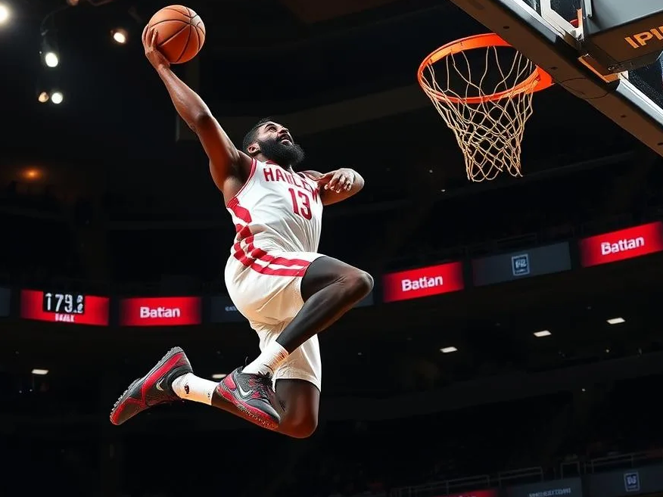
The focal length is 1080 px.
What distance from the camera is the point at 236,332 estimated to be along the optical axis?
2182 cm

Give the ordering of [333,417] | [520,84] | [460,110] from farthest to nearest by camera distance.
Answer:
1. [333,417]
2. [460,110]
3. [520,84]

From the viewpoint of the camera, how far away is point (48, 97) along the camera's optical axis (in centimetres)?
1659

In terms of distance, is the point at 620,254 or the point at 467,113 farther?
the point at 620,254

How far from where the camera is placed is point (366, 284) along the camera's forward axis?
16.3ft

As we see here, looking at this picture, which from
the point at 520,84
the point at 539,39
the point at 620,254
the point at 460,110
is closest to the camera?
the point at 539,39

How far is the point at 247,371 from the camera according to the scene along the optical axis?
4.96 meters

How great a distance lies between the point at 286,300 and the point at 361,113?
1672 centimetres

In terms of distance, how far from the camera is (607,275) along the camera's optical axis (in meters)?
19.5

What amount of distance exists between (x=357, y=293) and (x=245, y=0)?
15.8 meters

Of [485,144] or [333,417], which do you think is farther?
[333,417]

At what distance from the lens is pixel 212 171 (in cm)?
559

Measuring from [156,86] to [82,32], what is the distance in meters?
2.11

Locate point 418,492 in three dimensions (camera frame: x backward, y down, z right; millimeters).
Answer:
(-19673, 4451, 1578)

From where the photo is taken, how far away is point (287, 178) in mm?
5636

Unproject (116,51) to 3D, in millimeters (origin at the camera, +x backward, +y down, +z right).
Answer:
(-20476, -3748, -4086)

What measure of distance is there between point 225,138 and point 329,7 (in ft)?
49.8

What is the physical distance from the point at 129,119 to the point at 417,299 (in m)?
7.04

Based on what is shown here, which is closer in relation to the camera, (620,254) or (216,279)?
(620,254)

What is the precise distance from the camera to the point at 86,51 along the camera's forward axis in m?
20.4

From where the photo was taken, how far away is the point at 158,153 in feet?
76.0

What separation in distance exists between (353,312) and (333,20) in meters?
5.61

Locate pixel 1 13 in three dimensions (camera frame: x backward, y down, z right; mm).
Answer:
(-14878, -3245, -4544)
